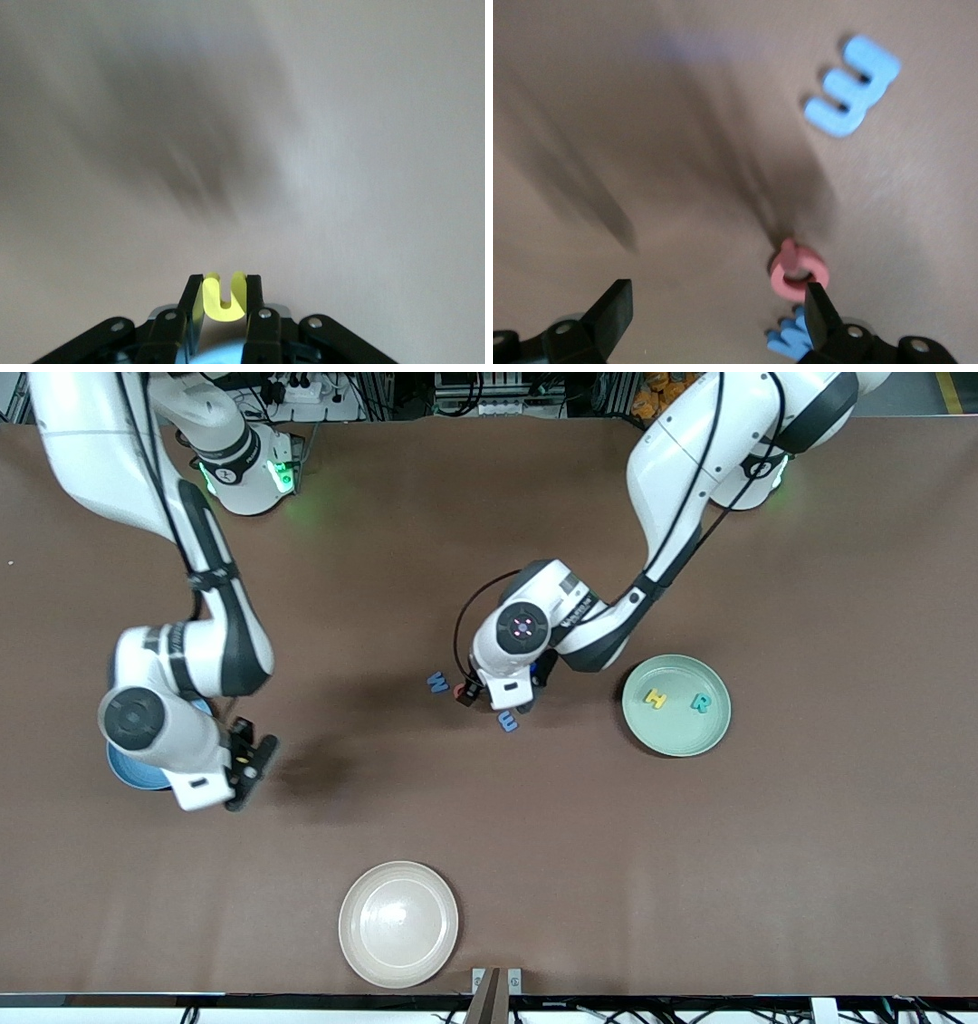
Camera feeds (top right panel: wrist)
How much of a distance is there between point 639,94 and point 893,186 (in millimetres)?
130

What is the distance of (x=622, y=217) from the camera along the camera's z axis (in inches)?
6.63

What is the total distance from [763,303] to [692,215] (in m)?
0.074

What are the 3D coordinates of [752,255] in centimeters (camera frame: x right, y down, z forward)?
(0.8, 4.1, 17.0)

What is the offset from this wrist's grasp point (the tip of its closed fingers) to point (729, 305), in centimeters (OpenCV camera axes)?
(0.5, 1.6, 2.5)

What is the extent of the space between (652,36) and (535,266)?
16.6cm

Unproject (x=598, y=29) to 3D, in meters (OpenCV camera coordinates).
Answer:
(-0.061, -0.068, 0.128)

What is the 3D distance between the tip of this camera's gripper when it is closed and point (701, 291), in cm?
2.6

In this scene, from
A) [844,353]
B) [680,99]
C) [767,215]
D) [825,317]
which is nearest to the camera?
[844,353]

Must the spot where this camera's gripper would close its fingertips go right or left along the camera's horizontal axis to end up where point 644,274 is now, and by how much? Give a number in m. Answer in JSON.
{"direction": "left", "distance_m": 0.049}

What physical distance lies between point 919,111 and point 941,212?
54 millimetres

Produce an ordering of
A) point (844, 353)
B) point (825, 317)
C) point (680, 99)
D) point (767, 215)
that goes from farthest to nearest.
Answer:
point (767, 215), point (680, 99), point (825, 317), point (844, 353)

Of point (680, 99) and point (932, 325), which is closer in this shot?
point (680, 99)

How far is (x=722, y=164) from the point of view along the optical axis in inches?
5.85

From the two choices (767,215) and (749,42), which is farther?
(767,215)

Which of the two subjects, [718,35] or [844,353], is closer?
[844,353]

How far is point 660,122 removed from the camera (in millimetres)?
143

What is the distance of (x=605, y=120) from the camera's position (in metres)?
0.145

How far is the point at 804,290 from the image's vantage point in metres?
0.168

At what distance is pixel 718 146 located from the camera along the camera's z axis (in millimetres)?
145

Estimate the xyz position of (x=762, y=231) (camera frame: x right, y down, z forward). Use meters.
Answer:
(0.014, 0.026, 0.163)

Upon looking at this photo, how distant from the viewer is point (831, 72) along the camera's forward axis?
12.3cm

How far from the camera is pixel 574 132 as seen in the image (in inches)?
5.88

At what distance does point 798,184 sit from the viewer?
5.85 inches

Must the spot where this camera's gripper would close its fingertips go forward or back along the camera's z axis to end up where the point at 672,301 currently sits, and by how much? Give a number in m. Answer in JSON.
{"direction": "forward", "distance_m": 0.028}

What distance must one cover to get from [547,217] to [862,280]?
0.621 ft

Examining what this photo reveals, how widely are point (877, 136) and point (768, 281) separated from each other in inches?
4.00
